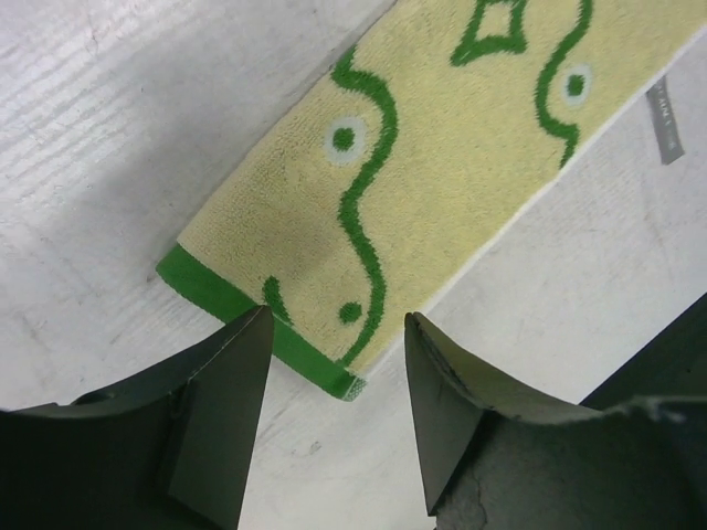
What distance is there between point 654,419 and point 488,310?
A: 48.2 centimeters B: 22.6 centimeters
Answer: B: 22.6 centimeters
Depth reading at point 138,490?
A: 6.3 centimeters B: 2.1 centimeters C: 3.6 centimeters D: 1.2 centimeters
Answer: A: 6.3 centimeters
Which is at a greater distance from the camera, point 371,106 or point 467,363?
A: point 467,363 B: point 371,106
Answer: B: point 371,106
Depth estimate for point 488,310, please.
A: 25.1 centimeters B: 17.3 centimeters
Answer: A: 25.1 centimeters
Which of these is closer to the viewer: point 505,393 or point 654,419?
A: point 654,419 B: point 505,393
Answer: A: point 654,419
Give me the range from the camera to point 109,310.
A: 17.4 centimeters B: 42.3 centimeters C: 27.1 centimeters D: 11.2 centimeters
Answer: A: 17.4 centimeters
